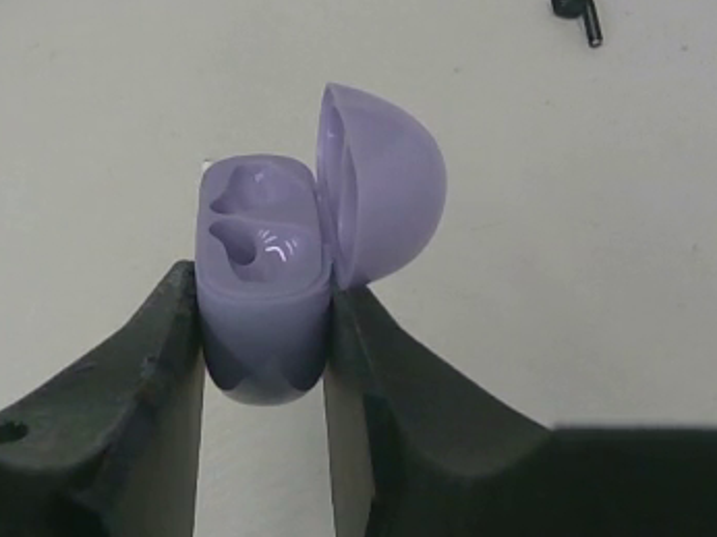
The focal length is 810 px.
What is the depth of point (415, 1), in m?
0.379
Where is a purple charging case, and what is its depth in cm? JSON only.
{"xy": [282, 233], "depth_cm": 12.6}
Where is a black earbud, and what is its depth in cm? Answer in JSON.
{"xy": [572, 3], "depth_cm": 35.8}
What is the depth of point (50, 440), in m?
0.072
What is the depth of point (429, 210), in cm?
12.1
